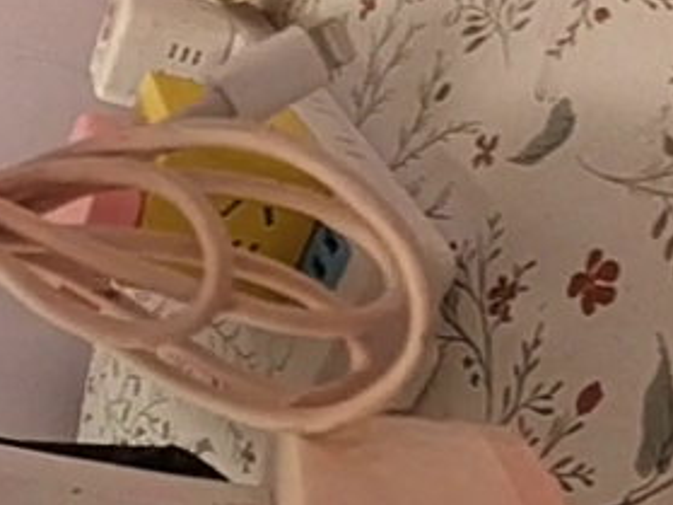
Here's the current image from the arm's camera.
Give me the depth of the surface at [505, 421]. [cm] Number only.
21.7
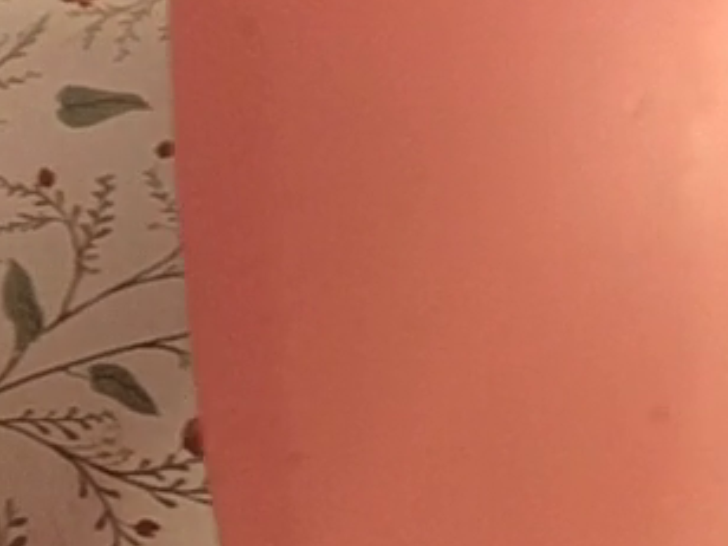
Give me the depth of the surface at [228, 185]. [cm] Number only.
3.7
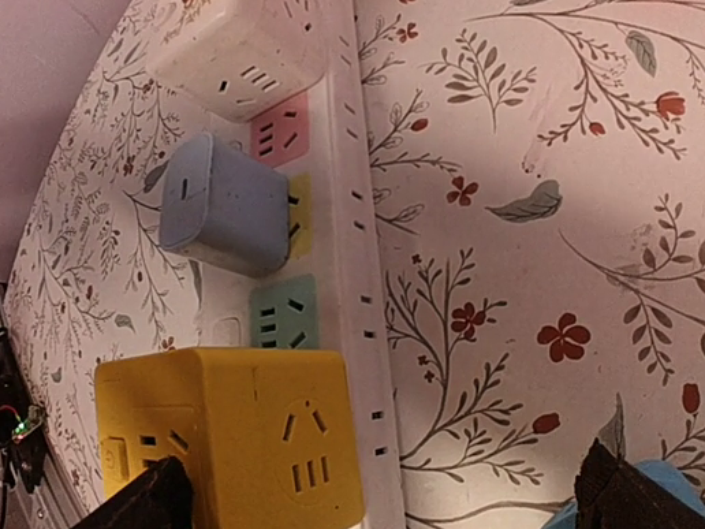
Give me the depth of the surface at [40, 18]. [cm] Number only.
43.2
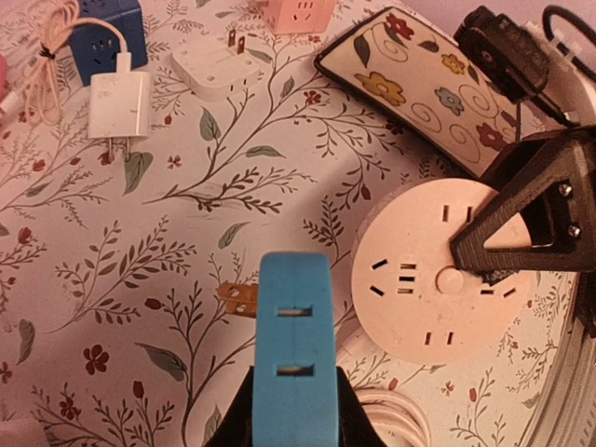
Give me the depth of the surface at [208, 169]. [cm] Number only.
20.2
